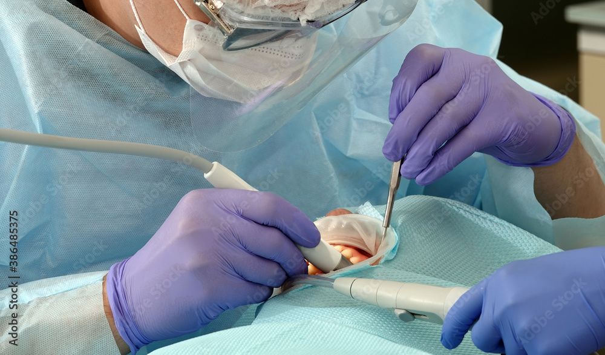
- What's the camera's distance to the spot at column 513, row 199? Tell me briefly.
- Around 0.653m.
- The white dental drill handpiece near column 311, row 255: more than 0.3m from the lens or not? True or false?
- true
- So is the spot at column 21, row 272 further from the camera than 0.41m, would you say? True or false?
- true
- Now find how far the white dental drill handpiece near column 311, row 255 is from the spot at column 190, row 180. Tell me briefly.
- Best guess: 0.126m.
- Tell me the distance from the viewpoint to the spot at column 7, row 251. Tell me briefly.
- Roughly 0.577m from the viewpoint.
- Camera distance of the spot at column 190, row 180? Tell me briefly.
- Somewhere near 0.633m.
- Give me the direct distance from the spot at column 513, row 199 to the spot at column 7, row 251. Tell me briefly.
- approx 0.379m
